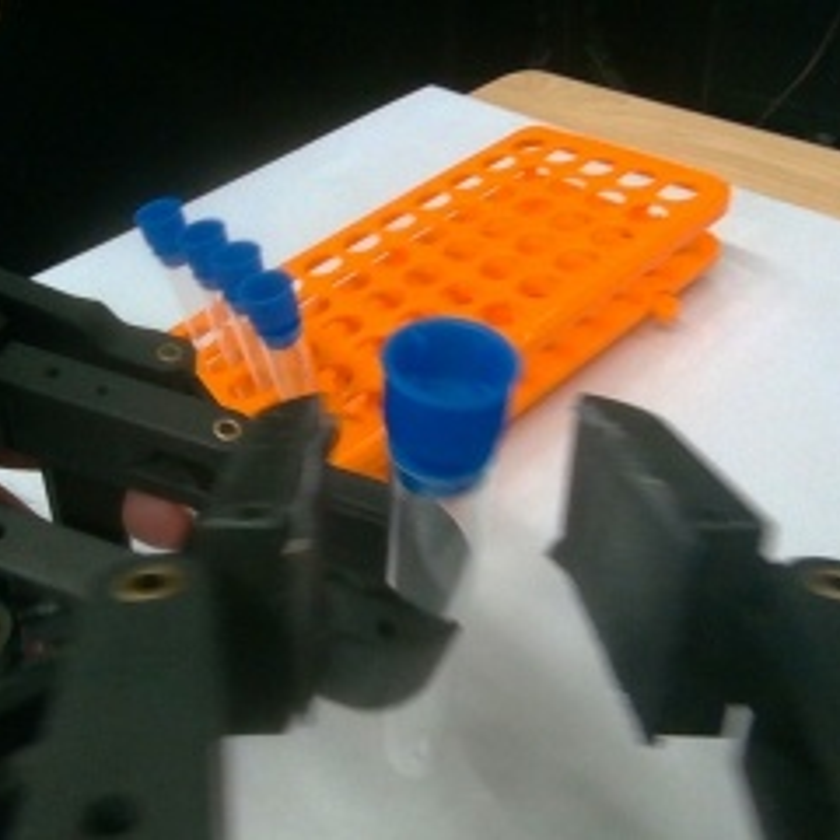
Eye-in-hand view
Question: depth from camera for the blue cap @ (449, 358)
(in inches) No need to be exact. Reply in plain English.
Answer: The blue cap @ (449, 358) has a depth from the camera of 4 in.

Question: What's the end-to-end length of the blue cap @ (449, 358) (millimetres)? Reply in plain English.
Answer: The actual length of the blue cap @ (449, 358) is close to 21 mm.

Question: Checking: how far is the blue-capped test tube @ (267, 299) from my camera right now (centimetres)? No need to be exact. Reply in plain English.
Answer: Along the camera's viewing axis, the blue-capped test tube @ (267, 299) is 21 cm out.

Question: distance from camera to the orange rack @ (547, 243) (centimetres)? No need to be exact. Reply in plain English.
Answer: The depth of the orange rack @ (547, 243) is 33 cm.

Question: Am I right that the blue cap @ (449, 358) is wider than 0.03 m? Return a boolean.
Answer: false

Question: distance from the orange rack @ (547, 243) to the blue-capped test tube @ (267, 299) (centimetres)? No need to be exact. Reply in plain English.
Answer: The direct distance between the orange rack @ (547, 243) and the blue-capped test tube @ (267, 299) works out to 16 cm.

